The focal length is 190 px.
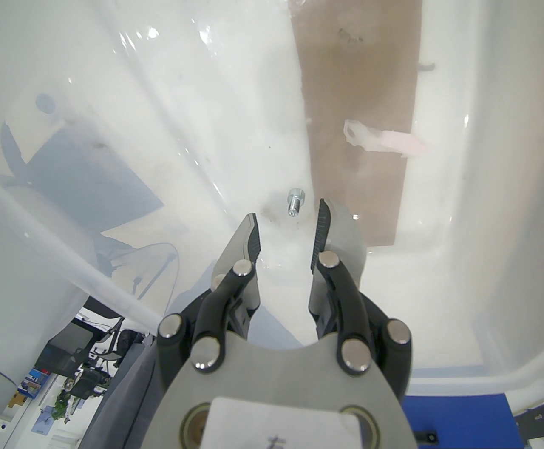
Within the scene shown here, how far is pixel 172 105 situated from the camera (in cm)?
11.3

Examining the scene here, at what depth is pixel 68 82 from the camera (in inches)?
4.13

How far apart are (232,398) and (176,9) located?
0.151 m

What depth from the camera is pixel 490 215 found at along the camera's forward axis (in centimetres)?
14.6

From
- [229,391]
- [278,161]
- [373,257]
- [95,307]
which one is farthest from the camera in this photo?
[95,307]

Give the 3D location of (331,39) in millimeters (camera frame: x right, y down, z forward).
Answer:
(21, -81, 91)

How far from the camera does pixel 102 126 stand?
11.9 cm

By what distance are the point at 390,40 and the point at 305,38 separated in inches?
1.58

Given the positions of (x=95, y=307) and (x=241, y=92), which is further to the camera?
(x=95, y=307)

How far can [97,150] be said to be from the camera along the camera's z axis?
123 mm

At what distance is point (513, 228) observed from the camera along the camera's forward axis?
148mm

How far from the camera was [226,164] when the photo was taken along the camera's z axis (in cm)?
13.5

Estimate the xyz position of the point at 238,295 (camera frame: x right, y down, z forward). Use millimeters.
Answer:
(-20, 34, 75)

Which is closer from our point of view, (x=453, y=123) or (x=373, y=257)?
(x=453, y=123)

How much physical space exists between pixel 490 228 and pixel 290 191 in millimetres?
165

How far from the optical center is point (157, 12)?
0.088 m

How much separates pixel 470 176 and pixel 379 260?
0.328 feet

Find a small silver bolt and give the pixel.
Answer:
(293,200)
